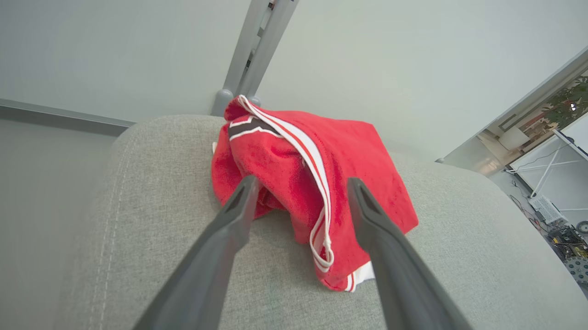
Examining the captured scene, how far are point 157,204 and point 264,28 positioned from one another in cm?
41.8

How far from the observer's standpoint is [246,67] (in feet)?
1.708

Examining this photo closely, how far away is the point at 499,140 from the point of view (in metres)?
3.184

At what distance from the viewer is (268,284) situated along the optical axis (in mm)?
177

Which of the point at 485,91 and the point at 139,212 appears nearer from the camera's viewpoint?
the point at 139,212

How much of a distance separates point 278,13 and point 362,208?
485 mm

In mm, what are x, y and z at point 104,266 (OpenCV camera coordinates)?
(-143, 77, 164)

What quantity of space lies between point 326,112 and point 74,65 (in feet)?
1.912

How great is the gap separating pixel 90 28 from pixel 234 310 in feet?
1.713

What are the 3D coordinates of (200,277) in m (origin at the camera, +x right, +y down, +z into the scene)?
(-0.026, 0.032, 0.063)

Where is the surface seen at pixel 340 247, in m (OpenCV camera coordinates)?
(0.034, 0.061, 0.165)

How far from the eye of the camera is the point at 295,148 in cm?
16.4

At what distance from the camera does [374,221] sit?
0.080 meters

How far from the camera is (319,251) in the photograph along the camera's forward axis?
156 mm

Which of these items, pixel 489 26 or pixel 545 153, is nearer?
pixel 489 26

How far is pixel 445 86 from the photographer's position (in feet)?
2.280

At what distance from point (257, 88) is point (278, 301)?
493mm

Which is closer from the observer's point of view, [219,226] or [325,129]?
[219,226]

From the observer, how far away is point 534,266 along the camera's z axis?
15.96 inches

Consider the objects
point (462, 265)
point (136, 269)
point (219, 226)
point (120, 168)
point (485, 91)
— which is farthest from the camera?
point (485, 91)

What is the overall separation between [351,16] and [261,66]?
0.734 feet

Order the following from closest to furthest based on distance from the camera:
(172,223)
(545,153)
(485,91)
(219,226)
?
(219,226), (172,223), (485,91), (545,153)

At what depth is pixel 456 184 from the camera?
49.2 centimetres
